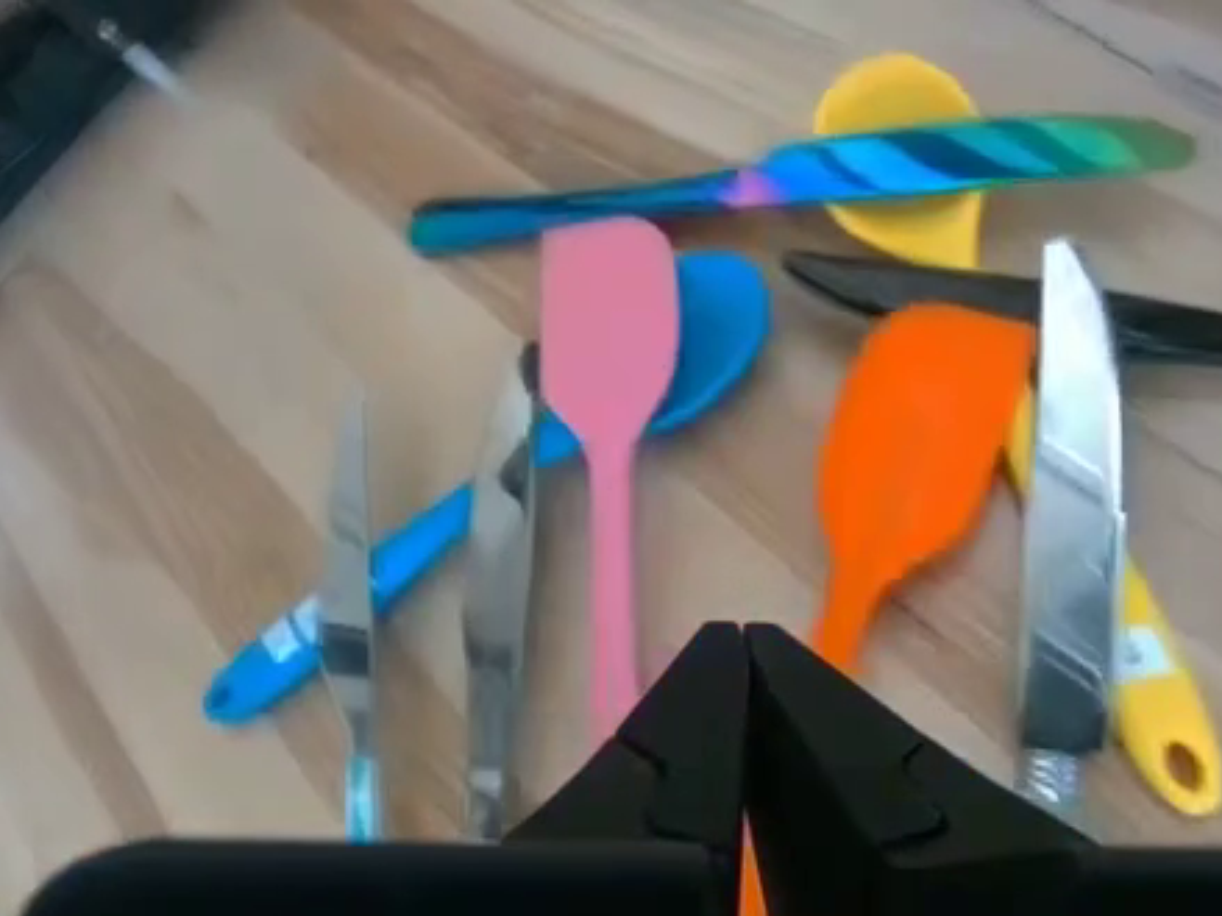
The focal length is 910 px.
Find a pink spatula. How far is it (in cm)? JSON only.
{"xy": [611, 363], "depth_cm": 24.2}
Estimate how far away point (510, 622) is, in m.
0.24
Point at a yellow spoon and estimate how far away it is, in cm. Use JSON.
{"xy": [897, 101], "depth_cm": 24.4}
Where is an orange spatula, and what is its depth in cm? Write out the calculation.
Position in the image: (908, 458)
Edge pixels: (822, 461), (975, 512)
Apparent size = √((975 - 822)² + (512 - 461)²) = 161 px
True size ≈ 3.7 cm
Distance from the camera = focal length · true size / apparent size = 910 · 3.7 / 161 = 20.9 cm
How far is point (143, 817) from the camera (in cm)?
27.0
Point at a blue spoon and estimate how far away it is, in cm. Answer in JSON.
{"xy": [708, 318], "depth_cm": 24.5}
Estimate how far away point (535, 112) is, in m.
0.31
